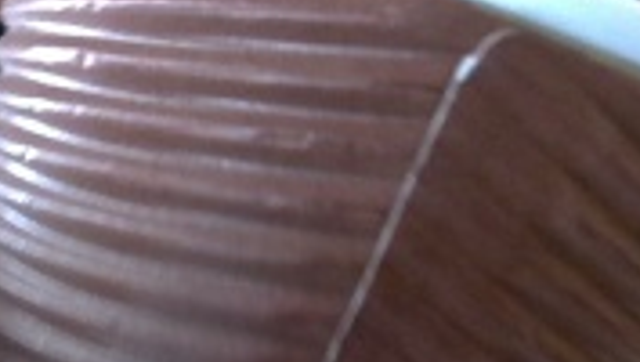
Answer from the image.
The distance from the camera to the spot at x=269, y=320 comes out to 6.1 centimetres.
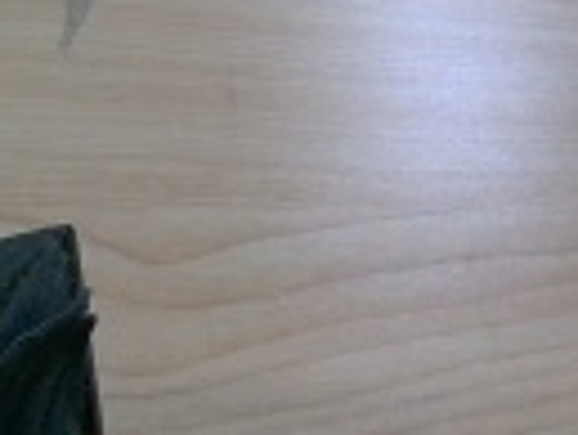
The distance from the camera to the spot at x=132, y=374 comes out to 15.8 centimetres.
